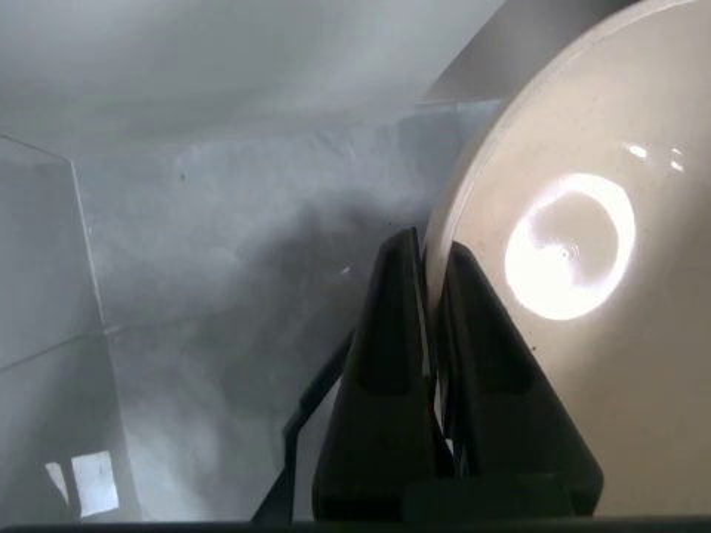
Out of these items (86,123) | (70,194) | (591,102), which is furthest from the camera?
(70,194)

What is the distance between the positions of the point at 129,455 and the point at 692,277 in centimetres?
73.0

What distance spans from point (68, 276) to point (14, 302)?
4.76 inches

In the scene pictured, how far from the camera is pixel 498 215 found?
0.168m

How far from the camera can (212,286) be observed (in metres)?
0.685

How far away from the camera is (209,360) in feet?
2.281

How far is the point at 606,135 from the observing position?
0.531ft

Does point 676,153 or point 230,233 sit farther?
point 230,233

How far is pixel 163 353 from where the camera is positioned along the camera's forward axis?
26.90 inches

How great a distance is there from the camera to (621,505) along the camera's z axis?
153 mm

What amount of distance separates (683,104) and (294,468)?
490 mm

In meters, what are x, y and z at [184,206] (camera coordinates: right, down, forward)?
(-0.232, -0.081, 0.674)

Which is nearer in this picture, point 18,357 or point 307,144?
point 18,357

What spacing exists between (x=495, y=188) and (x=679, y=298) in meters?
0.090

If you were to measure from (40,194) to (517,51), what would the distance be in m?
0.605

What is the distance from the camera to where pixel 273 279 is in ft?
2.293

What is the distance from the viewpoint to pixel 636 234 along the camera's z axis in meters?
0.180

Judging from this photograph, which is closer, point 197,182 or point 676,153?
point 676,153

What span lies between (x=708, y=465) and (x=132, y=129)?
0.545 m

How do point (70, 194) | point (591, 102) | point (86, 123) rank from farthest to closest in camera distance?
point (70, 194) → point (86, 123) → point (591, 102)

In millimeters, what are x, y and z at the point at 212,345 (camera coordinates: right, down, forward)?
(-200, 112, 693)

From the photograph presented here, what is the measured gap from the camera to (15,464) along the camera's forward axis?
0.468 m

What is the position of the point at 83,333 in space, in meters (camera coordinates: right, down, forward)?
(-0.352, 0.088, 0.647)
